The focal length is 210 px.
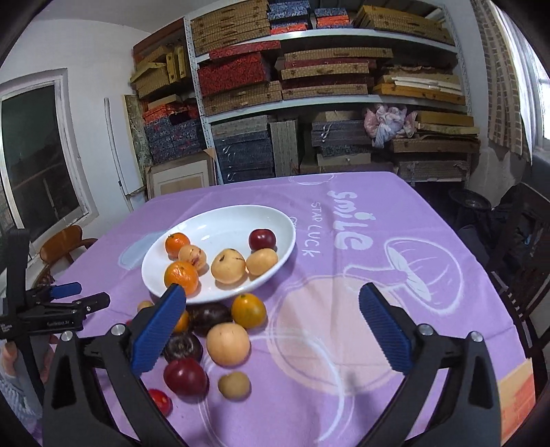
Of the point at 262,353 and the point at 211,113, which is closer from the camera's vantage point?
the point at 262,353

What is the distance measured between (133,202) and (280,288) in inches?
64.35

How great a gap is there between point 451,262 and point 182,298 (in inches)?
13.59

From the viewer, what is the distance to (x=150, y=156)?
154.2cm

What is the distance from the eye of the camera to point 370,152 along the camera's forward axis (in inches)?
46.32

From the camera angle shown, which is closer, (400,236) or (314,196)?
(400,236)

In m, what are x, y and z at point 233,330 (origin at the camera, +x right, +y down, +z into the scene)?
(-0.036, 0.100, 0.185)

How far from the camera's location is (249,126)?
128.2 centimetres

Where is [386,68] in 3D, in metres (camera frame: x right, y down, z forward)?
(0.780, -1.068, 0.967)

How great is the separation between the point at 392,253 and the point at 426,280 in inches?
2.84

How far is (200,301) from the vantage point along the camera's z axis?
21.6 centimetres

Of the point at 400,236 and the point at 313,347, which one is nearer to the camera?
the point at 313,347

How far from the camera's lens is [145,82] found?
119.4cm

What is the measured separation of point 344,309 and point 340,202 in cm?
29.3

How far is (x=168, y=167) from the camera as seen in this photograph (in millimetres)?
1417

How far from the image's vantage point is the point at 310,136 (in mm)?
1352

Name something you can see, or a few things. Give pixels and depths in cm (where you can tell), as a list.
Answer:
- mushroom drawing (416,268): 24.2 cm
- wooden chair (64,242)
- white plate (223,228): 41.8 cm
- pale yellow fruit (228,344): 17.3 cm

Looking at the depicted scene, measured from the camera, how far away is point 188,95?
1.590 m
